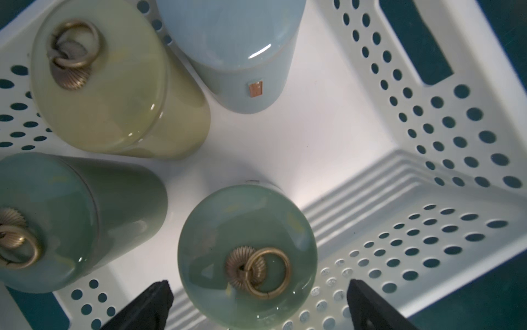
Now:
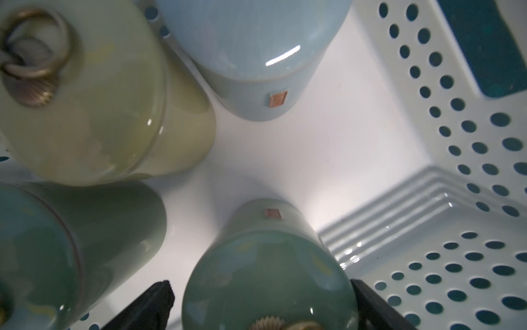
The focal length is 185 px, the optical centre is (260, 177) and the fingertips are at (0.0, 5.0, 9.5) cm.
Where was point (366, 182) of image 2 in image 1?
[342, 165]
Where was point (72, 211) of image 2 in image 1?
[92, 182]
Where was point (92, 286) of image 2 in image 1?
[102, 246]
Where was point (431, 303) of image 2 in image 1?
[392, 260]
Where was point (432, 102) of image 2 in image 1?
[390, 91]
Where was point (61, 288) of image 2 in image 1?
[82, 242]
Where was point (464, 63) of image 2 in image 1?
[406, 57]
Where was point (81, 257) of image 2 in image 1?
[99, 218]
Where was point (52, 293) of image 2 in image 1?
[73, 248]
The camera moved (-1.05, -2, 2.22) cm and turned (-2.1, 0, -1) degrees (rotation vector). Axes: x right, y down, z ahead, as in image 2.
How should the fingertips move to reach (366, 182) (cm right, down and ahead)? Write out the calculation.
Match in image 1: (342, 165)
Lens distortion: small
Without the rotation = (342, 165) rotated by (2.1, 0, 1) degrees = (342, 160)
Parallax in x = 342 - 366 = -24 px
Pixels from centre = 342 - 260 = 82 px
Depth = (focal length * move right - pixels from centre * move ahead) / parallax = (185 * (-1.05) - 82 * 2.22) / (-24) = (-194.25 - 182.04) / (-24) = -376.29 / (-24) = 15.7 cm
Right of the camera = (x - centre x) * depth / focal length = (366 - 260) * 15.7 / 185 = 9.0 cm
Down from the camera = (y - centre y) * depth / focal length = (182 - 177) * 15.7 / 185 = 0.4 cm
From the fingertips = (right, down, depth) - fingertips = (9.0, 0.4, 15.7) - (0.0, 5.0, 9.5) = (9.0, -4.6, 6.2) cm
Would the fingertips close on that exact spot? no
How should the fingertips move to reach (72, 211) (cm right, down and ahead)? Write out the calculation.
Match in image 1: (92, 182)
Lens distortion: small
Without the rotation = (92, 182) rotated by (2.1, 0, 1) degrees = (92, 172)
Parallax in y = 172 - 211 = -39 px
Pixels from centre = 172 - 177 = -5 px
Depth = (focal length * move down - pixels from centre * move ahead) / parallax = (185 * (-2) - (-5) * 2.22) / (-39) = (-370 - (-11.1)) / (-39) = -358.9 / (-39) = 9.2 cm
Right of the camera = (x - centre x) * depth / focal length = (72 - 260) * 9.2 / 185 = -9.3 cm
Down from the camera = (y - centre y) * depth / focal length = (211 - 177) * 9.2 / 185 = 1.7 cm
From the fingertips = (right, down, depth) - fingertips = (-9.3, 1.7, 9.2) - (0.0, 5.0, 9.5) = (-9.3, -3.3, -0.3) cm
Would the fingertips close on that exact spot? no
